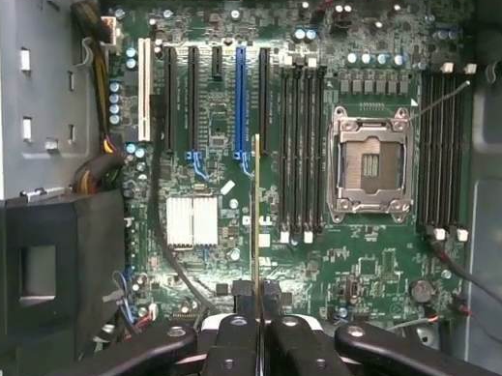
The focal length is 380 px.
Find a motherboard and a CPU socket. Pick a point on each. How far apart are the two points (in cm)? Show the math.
Motherboard: pixel (299, 97), depth ≈ 33.4 cm
CPU socket: pixel (369, 148), depth ≈ 33.7 cm
Offset in the image plane ≈ 7.7 cm
Depth offset = 33.7 - 33.4 = 0.3 cm
Straight-line distance = sqrt(offset in the image plane^2 + depth offset^2) = sqrt(7.7^2 + 0.3^2) = 7.7 cm
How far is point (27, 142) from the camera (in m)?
0.22
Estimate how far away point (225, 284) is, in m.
0.34
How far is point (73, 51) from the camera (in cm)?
27.9
